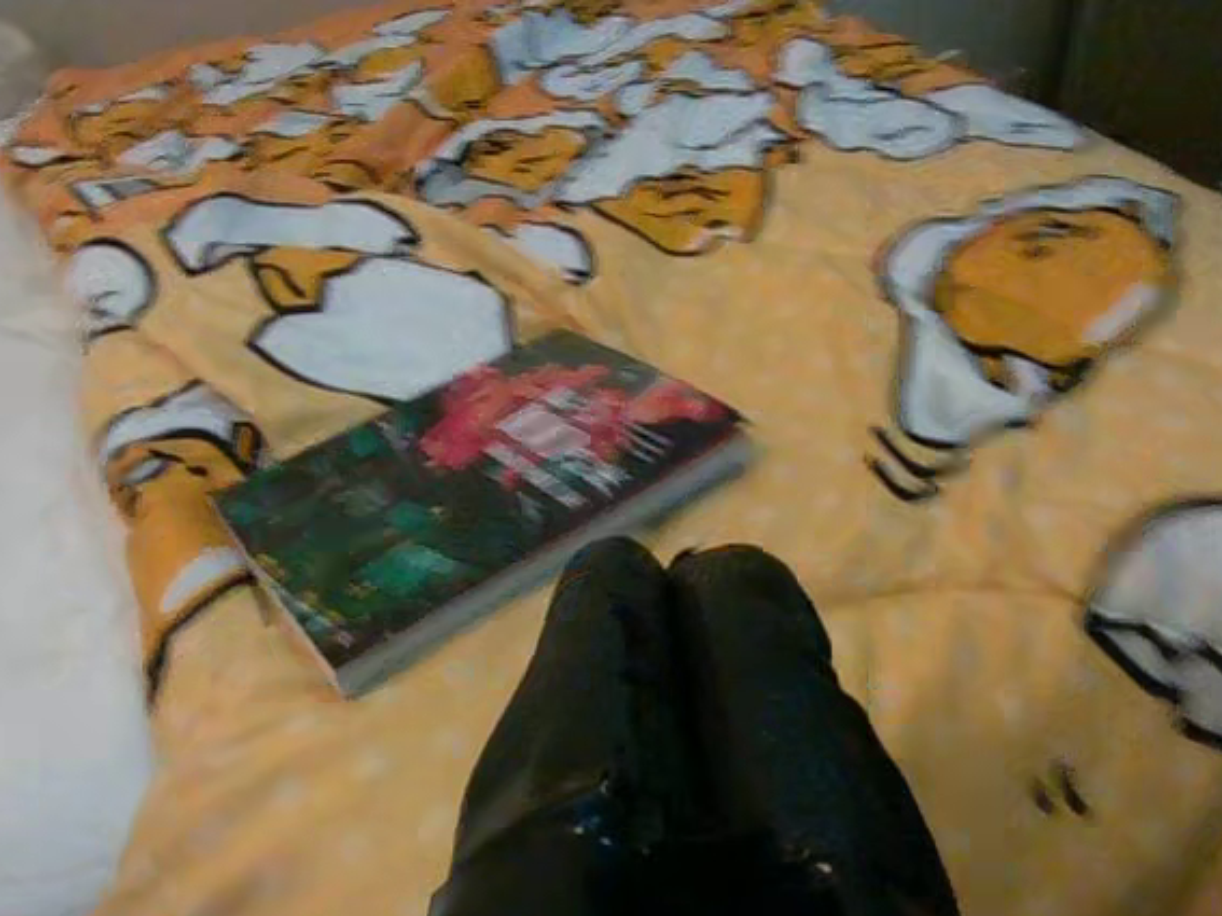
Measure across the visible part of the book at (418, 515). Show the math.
Actual span ≈ 18.9 cm
Edges: (279, 598), (662, 373)
Apparent span = √((662 − 279)² + (598 − 373)²) = 444 px
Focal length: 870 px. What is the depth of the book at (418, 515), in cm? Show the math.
Distance from the camera = focal length × actual span ÷ apparent span = 870 × 18.9 ÷ 444 = 37.0 cm
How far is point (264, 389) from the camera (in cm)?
42.0
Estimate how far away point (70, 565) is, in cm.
41.6
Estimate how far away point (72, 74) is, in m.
1.17
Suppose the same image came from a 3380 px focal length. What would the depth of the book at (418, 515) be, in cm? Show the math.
Distance from the camera = focal length × actual span ÷ apparent span = 3380 × 18.9 ÷ 444 = 143.9 cm
